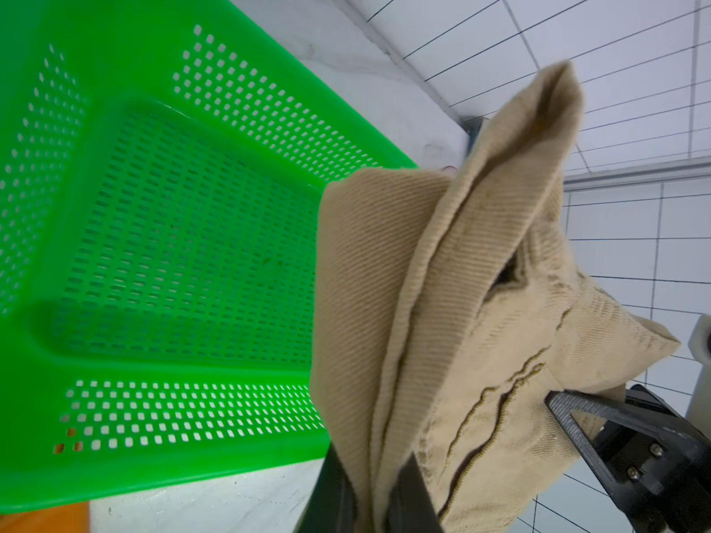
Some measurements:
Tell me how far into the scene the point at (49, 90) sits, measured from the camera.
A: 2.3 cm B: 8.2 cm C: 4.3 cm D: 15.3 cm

D

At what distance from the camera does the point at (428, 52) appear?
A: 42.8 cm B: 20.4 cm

A

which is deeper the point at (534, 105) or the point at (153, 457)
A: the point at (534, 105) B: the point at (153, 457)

B

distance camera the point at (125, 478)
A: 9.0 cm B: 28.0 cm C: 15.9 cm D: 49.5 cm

C

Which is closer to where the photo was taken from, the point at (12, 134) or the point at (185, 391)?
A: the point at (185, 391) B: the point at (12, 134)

B

